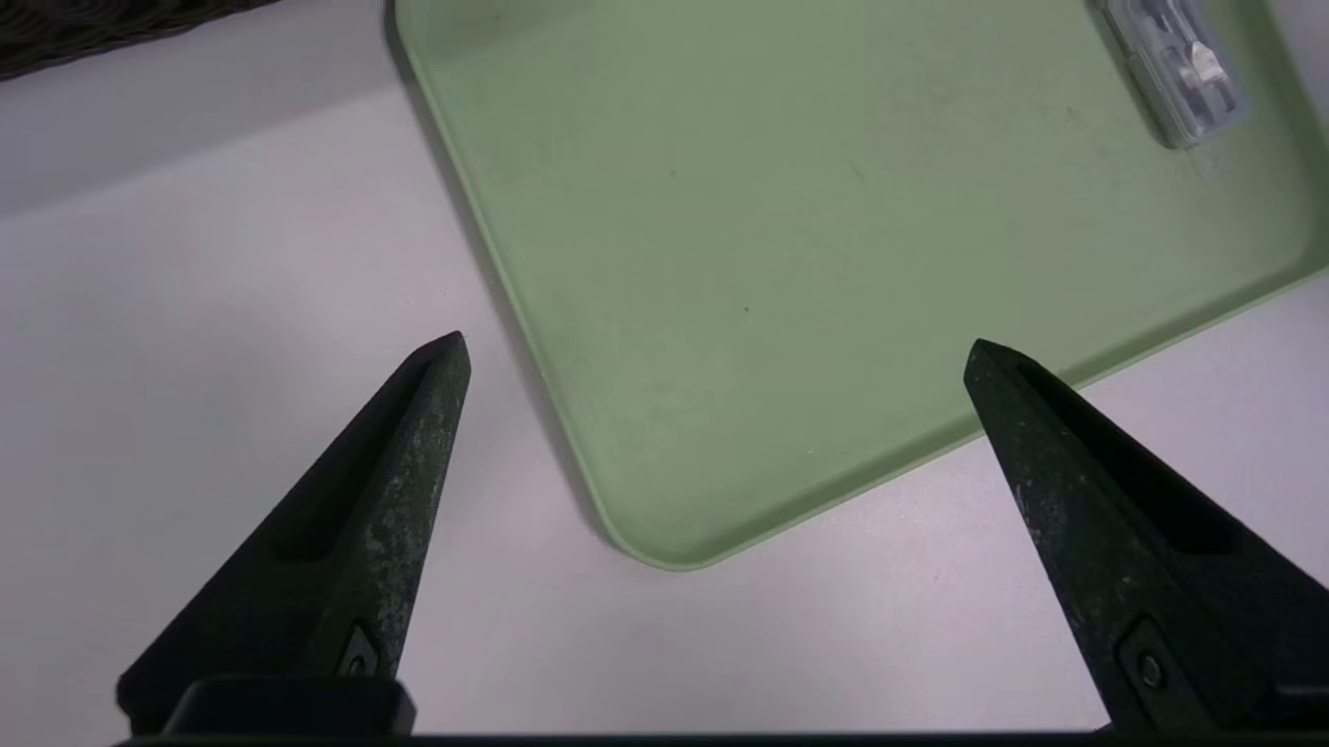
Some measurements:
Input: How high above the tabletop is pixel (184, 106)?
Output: Around 0 mm.
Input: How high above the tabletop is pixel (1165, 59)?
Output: Around 16 mm.
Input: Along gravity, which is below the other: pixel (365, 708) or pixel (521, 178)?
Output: Pixel (521, 178).
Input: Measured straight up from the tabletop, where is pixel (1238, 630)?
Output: Around 212 mm.
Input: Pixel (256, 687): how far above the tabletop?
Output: Around 206 mm.
